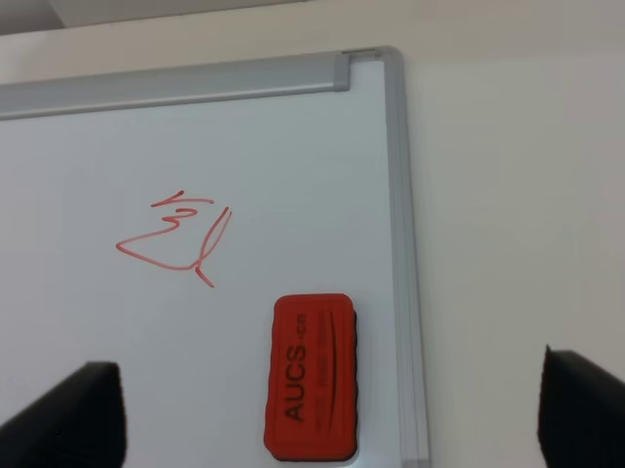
**Question:** Is the separation between the eraser and the tool tip below 60 cm? True or false?
**Answer:** true

